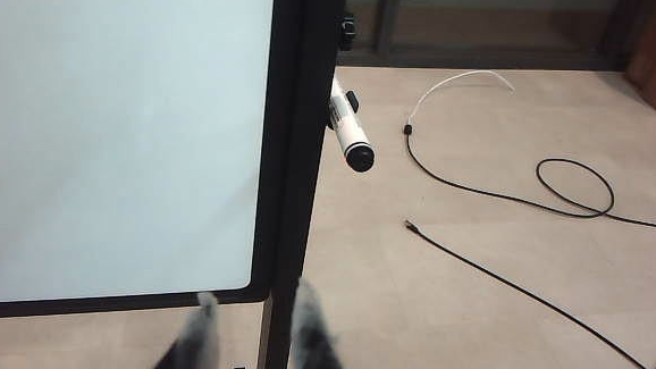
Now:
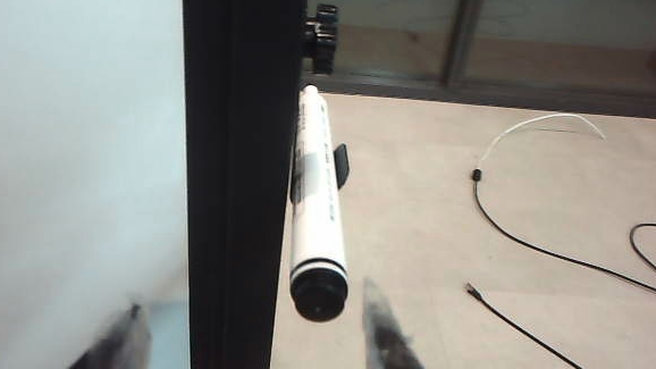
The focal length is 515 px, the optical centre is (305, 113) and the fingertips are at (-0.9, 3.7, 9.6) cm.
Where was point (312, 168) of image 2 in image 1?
[341, 103]
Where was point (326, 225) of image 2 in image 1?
[357, 129]
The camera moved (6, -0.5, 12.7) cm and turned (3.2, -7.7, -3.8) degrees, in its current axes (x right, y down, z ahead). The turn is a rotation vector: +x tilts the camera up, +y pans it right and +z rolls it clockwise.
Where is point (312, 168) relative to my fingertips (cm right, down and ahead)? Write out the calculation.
Same point in image 1: (341, 103)
Lens distortion: small
Without the rotation = (341, 103) rotated by (-3.2, 7.7, 3.8) degrees = (411, 137)
Parallax in x = 411 - 312 = 99 px
Pixels from centre = 411 - 305 = 106 px
Depth = (focal length × move right - pixels from centre × move ahead) / parallax = (515 × 6 - 106 × 12.7) / 99 = (3090 - 1346.2) / 99 = 1743.8 / 99 = 17.6 cm
Right of the camera = (x - centre x) × depth / focal length = (312 - 305) × 17.6 / 515 = 0.2 cm
Down from the camera = (y - centre y) × depth / focal length = (168 - 113) × 17.6 / 515 = 1.9 cm
From the fingertips = (right, down, depth) - fingertips = (0.2, 1.9, 17.6) - (-0.9, 3.7, 9.6) = (1.1, -1.8, 8.0) cm
Would closing now pinch that exact spot? no
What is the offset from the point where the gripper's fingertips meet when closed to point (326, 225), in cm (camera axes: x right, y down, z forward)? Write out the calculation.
Same point in image 1: (357, 129)
Lens distortion: small
Without the rotation = (357, 129) rotated by (-3.2, 7.7, 3.8) degrees = (426, 164)
Parallax in x = 426 - 326 = 100 px
Pixels from centre = 426 - 305 = 121 px
Depth = (focal length × move right - pixels from centre × move ahead) / parallax = (515 × 6 - 121 × 12.7) / 100 = (3090 - 1536.7) / 100 = 1553.3 / 100 = 15.5 cm
Right of the camera = (x - centre x) × depth / focal length = (326 - 305) × 15.5 / 515 = 0.6 cm
Down from the camera = (y - centre y) × depth / focal length = (225 - 113) × 15.5 / 515 = 3.4 cm
From the fingertips = (right, down, depth) - fingertips = (0.6, 3.4, 15.5) - (-0.9, 3.7, 9.6) = (1.5, -0.3, 5.9) cm
Would closing now pinch that exact spot? no
